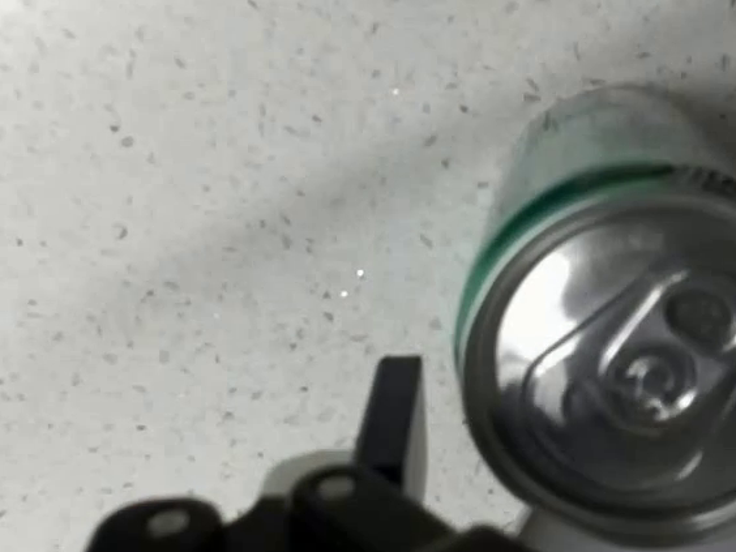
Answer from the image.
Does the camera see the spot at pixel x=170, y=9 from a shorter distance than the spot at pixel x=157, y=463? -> Yep
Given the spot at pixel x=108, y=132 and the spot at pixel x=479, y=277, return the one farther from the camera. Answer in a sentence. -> That would be the spot at pixel x=108, y=132.
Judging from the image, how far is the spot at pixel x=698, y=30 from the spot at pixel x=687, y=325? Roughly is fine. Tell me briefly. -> ~10 centimeters
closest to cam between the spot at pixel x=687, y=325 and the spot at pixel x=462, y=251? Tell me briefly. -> The spot at pixel x=687, y=325.
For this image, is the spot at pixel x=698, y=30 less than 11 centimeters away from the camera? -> Nope
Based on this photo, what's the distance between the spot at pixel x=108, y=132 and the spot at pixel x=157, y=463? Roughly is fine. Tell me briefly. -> Roughly 9 centimeters in a straight line.
